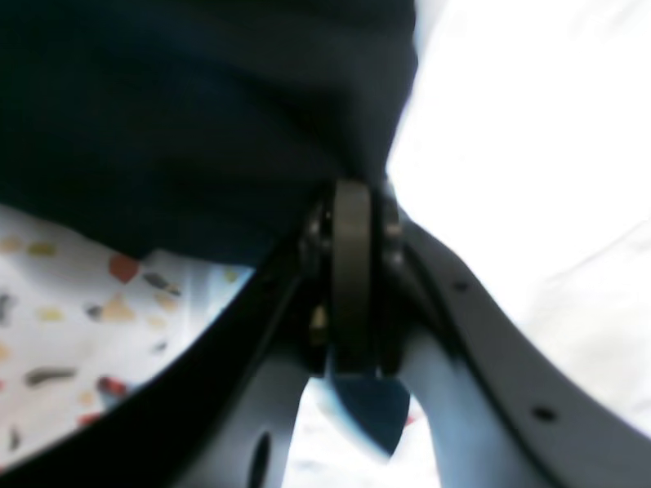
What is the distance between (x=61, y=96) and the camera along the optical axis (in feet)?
0.547

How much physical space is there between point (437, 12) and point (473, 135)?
5.6 cm

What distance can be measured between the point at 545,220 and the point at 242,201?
14.5cm

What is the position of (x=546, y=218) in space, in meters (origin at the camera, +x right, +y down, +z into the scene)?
(0.109, -0.013, 0.213)

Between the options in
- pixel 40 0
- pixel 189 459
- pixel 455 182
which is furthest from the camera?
pixel 455 182

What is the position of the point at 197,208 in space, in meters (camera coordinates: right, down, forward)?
(-0.049, -0.014, 0.177)

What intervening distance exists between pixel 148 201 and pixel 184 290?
4.2 centimetres

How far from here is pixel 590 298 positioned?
0.220 metres

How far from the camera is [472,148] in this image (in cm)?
20.4

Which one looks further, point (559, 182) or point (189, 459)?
point (559, 182)

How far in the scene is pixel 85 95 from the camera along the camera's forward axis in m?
0.168

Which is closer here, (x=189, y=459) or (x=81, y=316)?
(x=189, y=459)

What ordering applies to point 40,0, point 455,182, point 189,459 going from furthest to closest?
point 455,182
point 40,0
point 189,459

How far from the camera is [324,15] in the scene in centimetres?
17.6

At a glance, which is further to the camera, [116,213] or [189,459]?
[116,213]

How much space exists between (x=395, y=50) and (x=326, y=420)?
0.552 ft

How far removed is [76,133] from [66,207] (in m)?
0.029

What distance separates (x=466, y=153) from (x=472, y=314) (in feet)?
0.484

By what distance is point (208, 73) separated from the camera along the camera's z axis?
0.560 ft

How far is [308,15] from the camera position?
0.574 ft

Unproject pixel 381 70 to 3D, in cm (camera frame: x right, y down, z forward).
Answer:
(2.3, -6.8, 17.7)

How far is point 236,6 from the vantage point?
0.171 metres

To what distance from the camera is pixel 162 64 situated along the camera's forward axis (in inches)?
6.69
